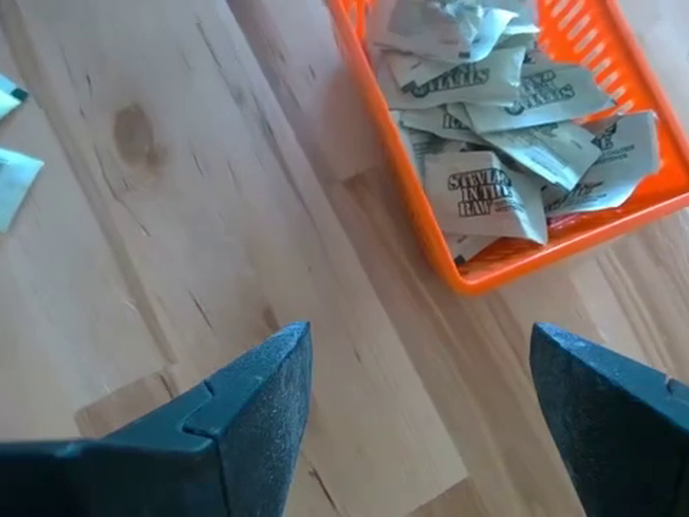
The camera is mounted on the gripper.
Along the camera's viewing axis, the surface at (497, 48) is 188 mm out.
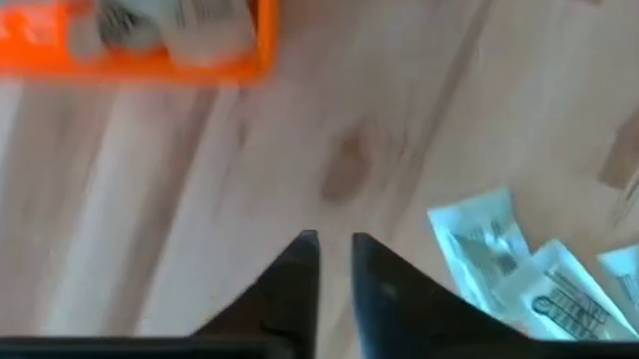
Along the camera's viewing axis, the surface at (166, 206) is 195 mm out.
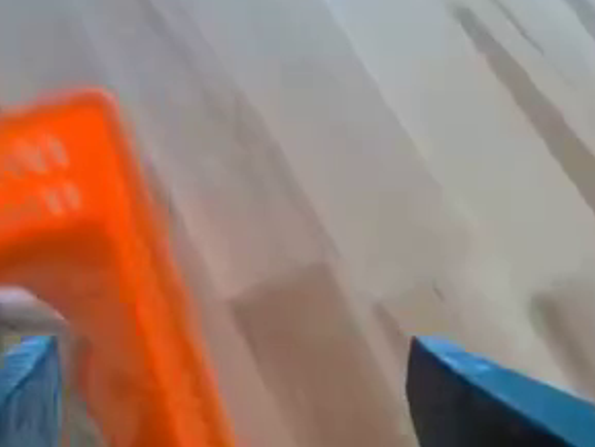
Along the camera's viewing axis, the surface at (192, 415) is 172 mm out.
